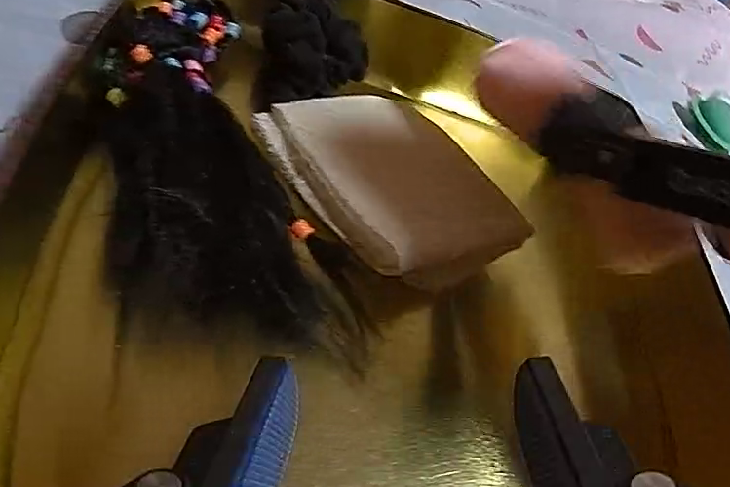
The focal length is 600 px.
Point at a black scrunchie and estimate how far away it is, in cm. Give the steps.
Pixel: (317, 48)
Edges: (264, 52), (367, 52)
Apparent size = 367 - 264 = 103 px
Physical size ≈ 5.1 cm
Distance from the camera = focal length × physical size / apparent size = 600 × 5.1 / 103 = 29.7 cm
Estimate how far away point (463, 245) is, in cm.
22.8
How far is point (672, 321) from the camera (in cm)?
26.6
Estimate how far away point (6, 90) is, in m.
0.222
